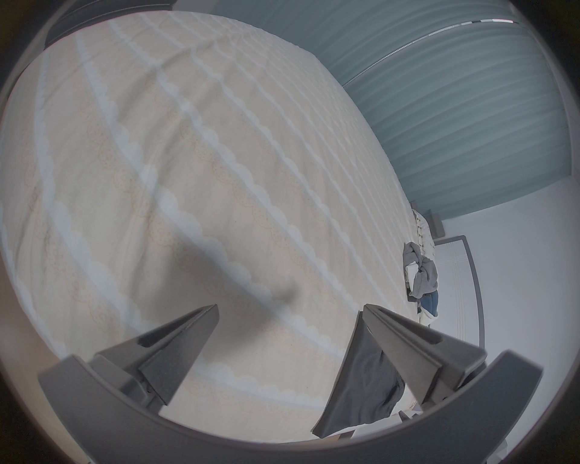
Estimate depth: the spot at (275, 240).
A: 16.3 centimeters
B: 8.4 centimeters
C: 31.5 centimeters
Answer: A: 16.3 centimeters
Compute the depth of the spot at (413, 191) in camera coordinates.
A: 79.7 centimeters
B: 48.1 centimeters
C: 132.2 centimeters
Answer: C: 132.2 centimeters
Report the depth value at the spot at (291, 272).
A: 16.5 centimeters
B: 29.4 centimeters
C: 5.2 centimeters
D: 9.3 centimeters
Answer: A: 16.5 centimeters
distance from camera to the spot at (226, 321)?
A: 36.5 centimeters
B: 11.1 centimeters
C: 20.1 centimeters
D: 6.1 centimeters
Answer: B: 11.1 centimeters
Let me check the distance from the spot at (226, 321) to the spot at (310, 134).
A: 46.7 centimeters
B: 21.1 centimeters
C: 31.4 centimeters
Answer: C: 31.4 centimeters
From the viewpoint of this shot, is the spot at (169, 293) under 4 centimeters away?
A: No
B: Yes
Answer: A: No
